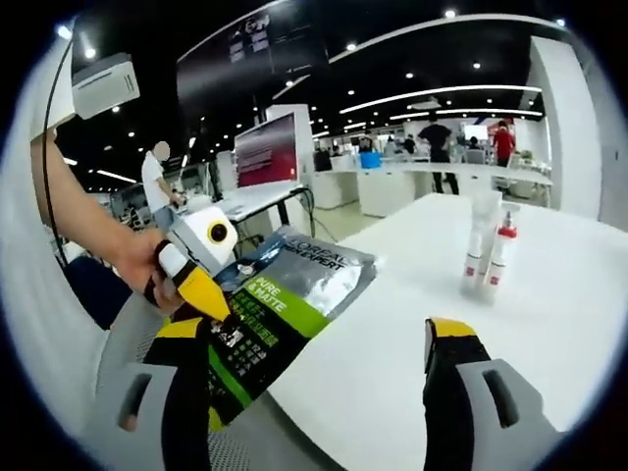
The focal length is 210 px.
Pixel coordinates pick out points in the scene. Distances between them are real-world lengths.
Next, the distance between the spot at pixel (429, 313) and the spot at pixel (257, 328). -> 297 millimeters.
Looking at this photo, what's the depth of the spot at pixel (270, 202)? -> 526 millimeters.
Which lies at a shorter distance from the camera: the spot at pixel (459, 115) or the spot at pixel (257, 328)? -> The spot at pixel (257, 328).
